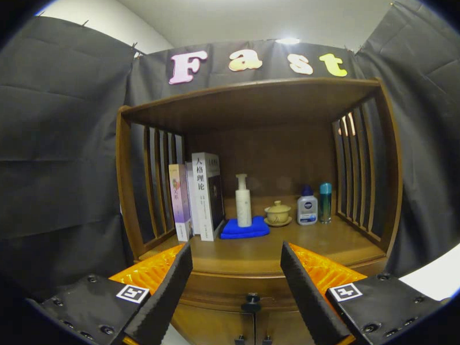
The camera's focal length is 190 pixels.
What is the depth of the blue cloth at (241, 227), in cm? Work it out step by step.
True size ≈ 12.3 cm
Edges: (222, 230), (267, 225)
Size in the image = √((267 - 222)² + (230 - 225)²) = 45 px
Depth = focal length × true size / size in the image = 190 × 12.3 / 45 = 51.9 cm
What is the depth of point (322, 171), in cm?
59.9
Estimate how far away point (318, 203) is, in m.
0.565
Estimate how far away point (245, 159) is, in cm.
64.2
